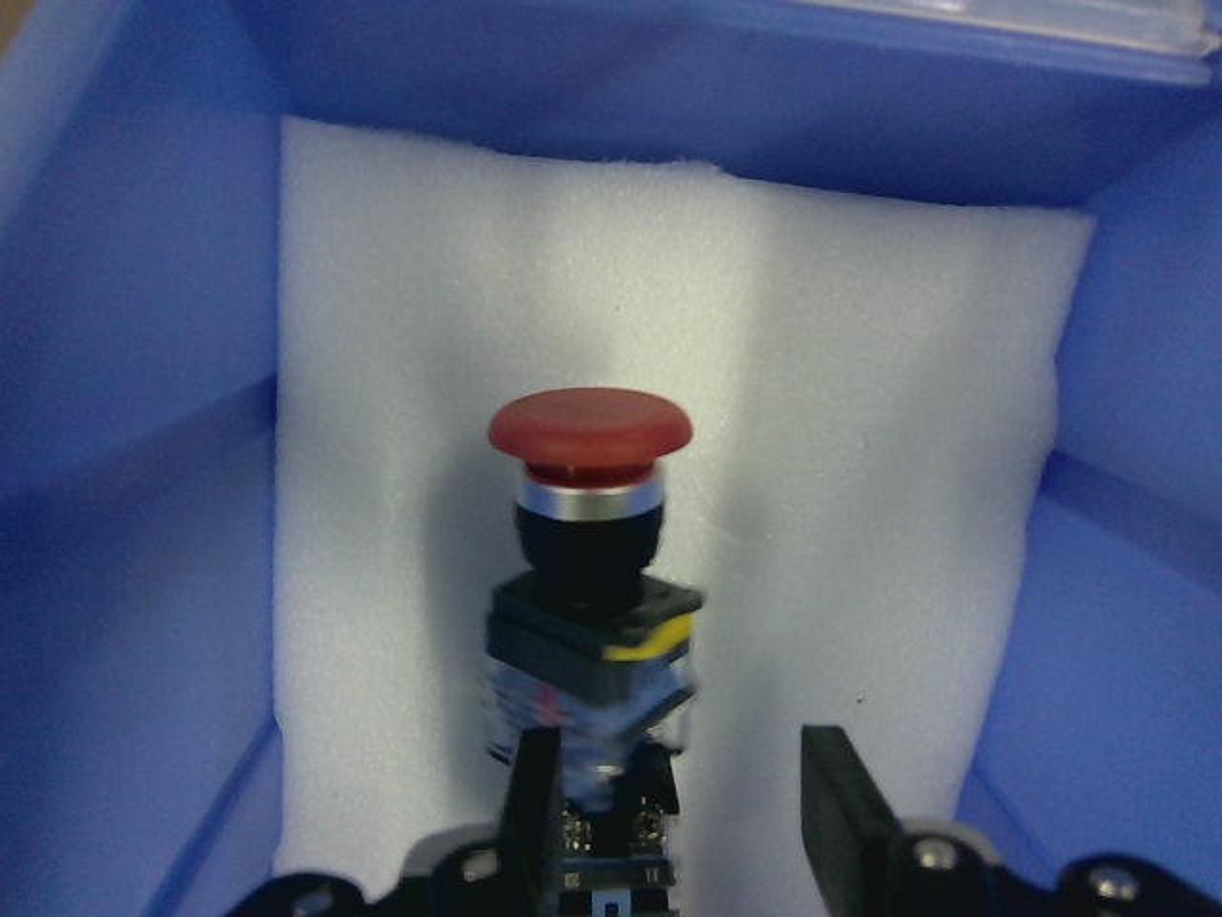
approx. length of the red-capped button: 0.038 m.
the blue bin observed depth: 0.125 m.
